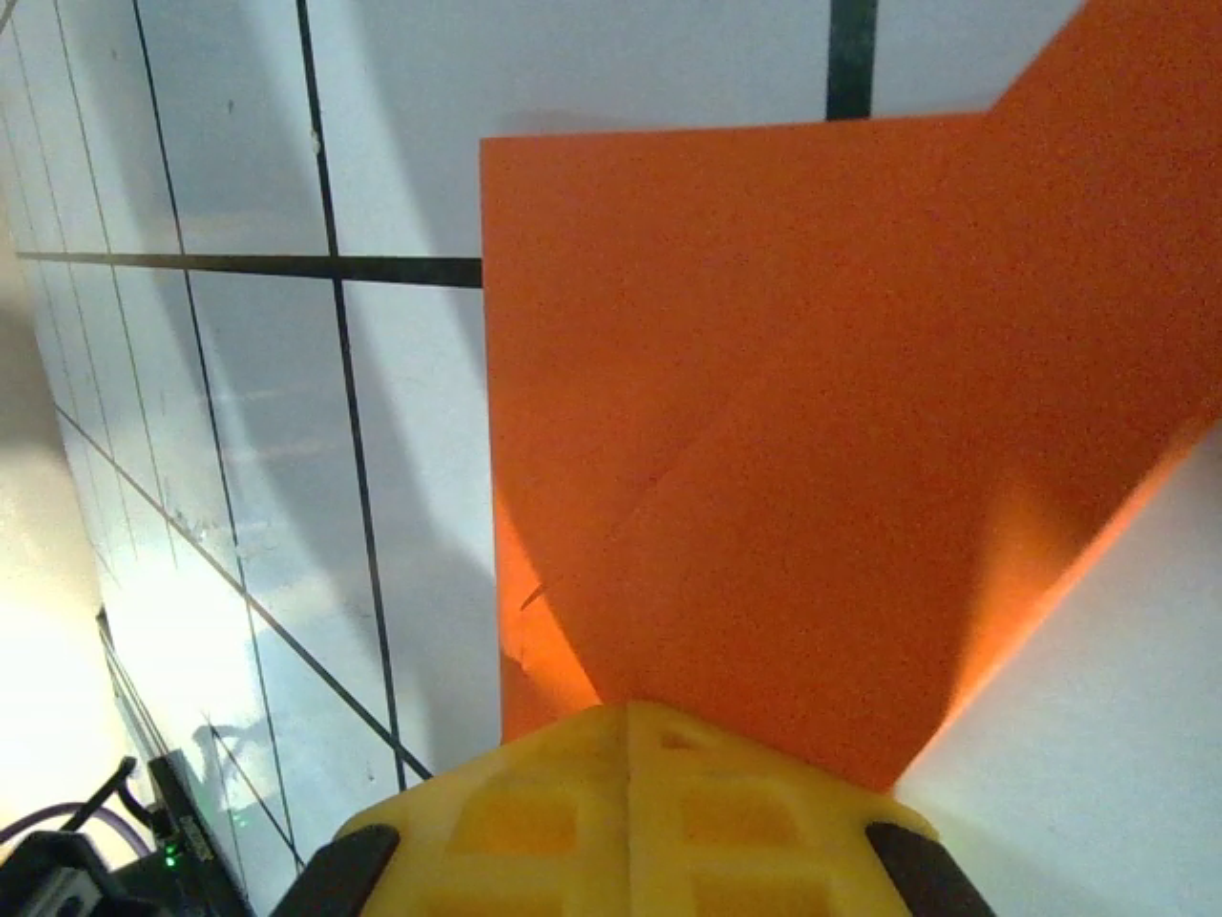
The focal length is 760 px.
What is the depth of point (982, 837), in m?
0.063
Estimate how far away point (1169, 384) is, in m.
0.046
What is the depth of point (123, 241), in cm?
25.3
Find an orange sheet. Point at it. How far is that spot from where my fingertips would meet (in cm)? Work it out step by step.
Where the fingertips would meet: pixel (627, 745), depth ≈ 9.3 cm
Orange sheet: pixel (833, 383), depth ≈ 6.3 cm
Forward = object depth - fingertip depth = 6.3 - 9.3 = -3.0 cm
Right of the fingertips ≈ 1.6 cm
Down from the fingertips ≈ -4.1 cm
Straight-line distance = sqrt(forward^2 + right^2 + down^2) = sqrt((-3.0)^2 + 1.6^2 + (-4.1)^2) = 5.3 cm
